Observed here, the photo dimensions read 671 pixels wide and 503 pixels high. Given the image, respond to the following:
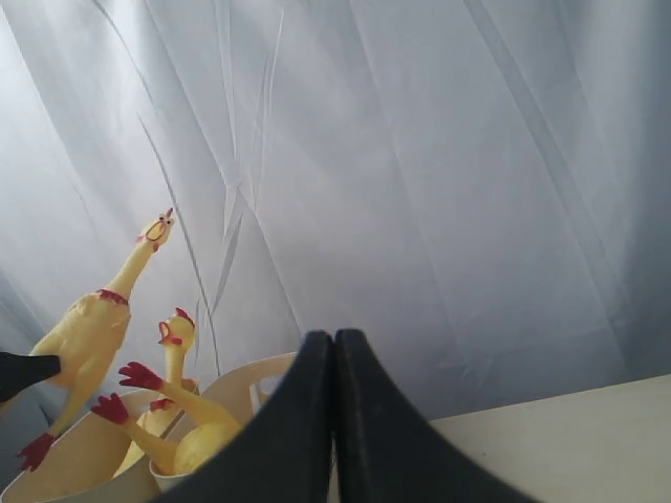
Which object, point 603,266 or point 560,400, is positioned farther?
point 603,266

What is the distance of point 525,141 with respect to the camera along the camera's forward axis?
743mm

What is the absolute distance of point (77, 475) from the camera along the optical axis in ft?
2.227

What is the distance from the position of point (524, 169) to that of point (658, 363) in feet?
1.182

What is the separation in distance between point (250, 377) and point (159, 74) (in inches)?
18.69

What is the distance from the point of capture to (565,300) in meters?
0.788

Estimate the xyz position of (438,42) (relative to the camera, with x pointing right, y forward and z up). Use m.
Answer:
(0.146, 0.724, 0.261)

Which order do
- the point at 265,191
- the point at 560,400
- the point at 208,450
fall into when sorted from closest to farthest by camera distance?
the point at 208,450 → the point at 560,400 → the point at 265,191

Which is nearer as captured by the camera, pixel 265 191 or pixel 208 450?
pixel 208 450

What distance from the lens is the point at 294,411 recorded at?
82 mm

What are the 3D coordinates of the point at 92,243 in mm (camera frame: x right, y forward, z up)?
(-414, 893, -24)

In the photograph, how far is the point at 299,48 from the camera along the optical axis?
0.755 meters

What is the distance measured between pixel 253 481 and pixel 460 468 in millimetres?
26

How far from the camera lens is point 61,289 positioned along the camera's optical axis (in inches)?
36.79

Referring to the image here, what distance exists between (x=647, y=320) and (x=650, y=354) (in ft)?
0.185

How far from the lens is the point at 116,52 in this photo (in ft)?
2.618

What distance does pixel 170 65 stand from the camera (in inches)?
31.06
